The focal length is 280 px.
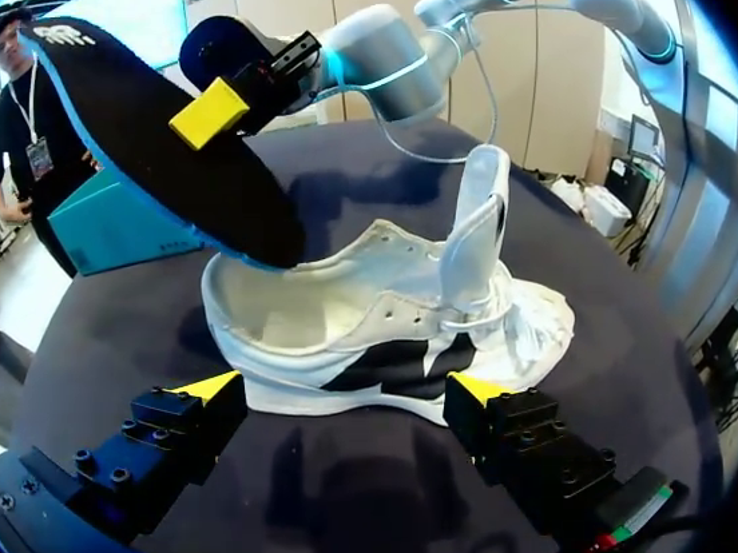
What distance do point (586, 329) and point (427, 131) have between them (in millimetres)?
710

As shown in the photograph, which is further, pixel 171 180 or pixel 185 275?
pixel 185 275

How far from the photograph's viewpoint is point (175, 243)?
341mm

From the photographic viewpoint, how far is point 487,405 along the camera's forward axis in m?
0.077

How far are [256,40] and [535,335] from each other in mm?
294

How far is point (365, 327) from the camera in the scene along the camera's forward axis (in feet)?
0.466

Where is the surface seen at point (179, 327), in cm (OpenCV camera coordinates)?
(-20.7, 5.9, 25.8)

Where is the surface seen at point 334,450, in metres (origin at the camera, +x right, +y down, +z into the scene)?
(-0.022, 0.128, 0.178)

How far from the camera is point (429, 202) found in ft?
1.409

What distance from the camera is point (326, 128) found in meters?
0.814

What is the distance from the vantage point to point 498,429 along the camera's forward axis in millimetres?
66

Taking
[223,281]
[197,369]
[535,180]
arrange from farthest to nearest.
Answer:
[535,180], [197,369], [223,281]

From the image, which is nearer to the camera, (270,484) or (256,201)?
(256,201)

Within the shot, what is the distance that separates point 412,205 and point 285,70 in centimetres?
30.2

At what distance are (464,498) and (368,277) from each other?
177 mm

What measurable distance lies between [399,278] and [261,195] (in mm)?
98

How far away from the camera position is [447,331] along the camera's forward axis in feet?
0.520

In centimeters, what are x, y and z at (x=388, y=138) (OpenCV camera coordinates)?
(5.7, -36.8, 69.1)

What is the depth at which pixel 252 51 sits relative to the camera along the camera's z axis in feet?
0.479

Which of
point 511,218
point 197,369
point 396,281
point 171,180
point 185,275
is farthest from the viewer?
point 511,218

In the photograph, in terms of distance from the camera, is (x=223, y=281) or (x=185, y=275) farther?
(x=185, y=275)

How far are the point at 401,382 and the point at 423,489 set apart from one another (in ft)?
0.281

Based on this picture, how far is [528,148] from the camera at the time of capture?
6.897 feet
